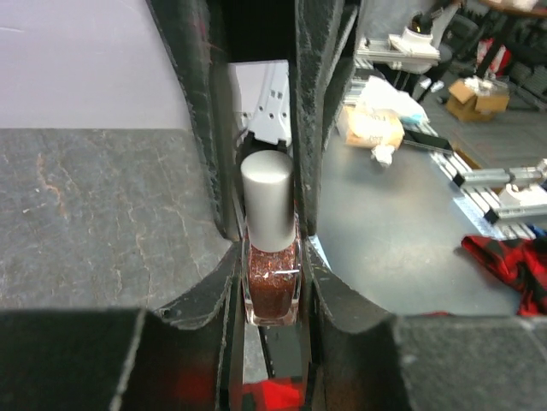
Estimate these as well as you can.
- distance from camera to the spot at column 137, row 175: 61 cm
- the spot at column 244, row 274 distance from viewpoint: 11 cm
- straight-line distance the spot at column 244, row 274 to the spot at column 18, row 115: 79 cm
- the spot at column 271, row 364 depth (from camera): 41 cm
